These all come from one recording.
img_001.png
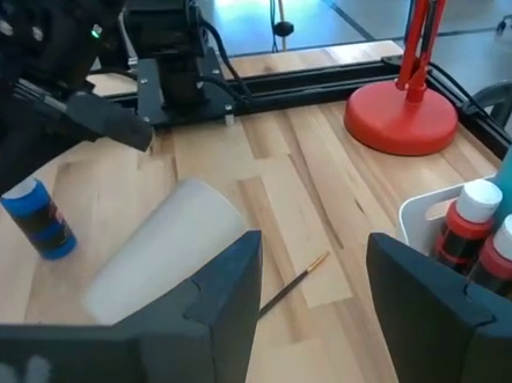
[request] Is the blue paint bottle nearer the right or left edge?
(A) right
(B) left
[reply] B
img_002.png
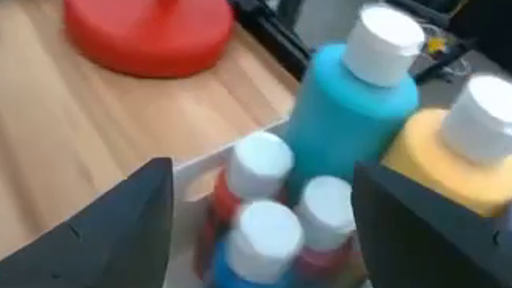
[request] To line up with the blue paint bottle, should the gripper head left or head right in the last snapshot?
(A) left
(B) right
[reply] B
